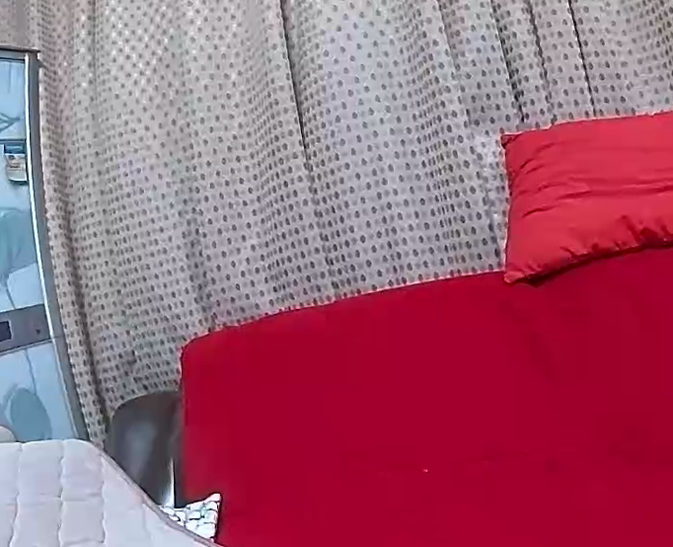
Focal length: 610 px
Q1. What's the distance to pixel x=654, y=239 from the camera position? A rough figure will do.
A1. 79 cm.

Q2. What's the distance between pixel x=172, y=181 and pixel x=114, y=425? A rough figure will do.
A2. 52 cm.

Q3. Check whether pixel x=120, y=492 lies at a greater depth than pixel x=348, y=315. Answer yes or no.
A3. No.

Q4. hey which is further back, pixel x=172, y=181 or pixel x=562, y=443
A4. Pixel x=172, y=181.

